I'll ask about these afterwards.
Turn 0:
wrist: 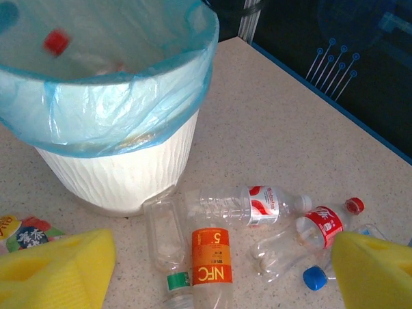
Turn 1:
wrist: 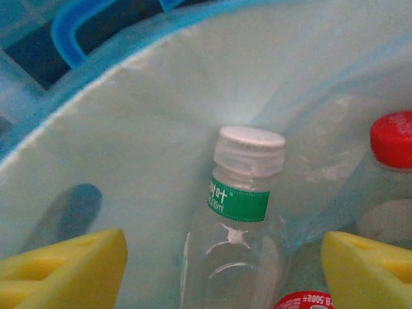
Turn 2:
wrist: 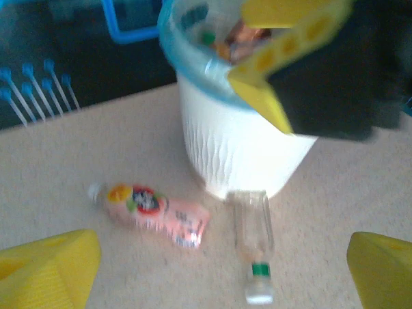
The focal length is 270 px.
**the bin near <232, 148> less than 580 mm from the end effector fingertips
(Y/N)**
Y

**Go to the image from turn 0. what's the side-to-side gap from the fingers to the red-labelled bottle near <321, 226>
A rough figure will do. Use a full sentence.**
The lateral move that lines the hand up with the red-labelled bottle near <321, 226> is 160 mm to the right.

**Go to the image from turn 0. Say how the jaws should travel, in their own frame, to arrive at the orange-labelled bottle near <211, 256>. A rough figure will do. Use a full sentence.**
Measured from the fingertips in the gripper frame, the orange-labelled bottle near <211, 256> lies 15 mm to the left, 236 mm down and 197 mm forward.

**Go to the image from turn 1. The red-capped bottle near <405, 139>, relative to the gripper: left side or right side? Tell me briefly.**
The red-capped bottle near <405, 139> lies to the gripper's right.

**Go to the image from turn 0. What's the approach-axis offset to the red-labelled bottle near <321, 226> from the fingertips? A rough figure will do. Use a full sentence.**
The approach-axis offset between the TCP and the red-labelled bottle near <321, 226> is 261 mm.

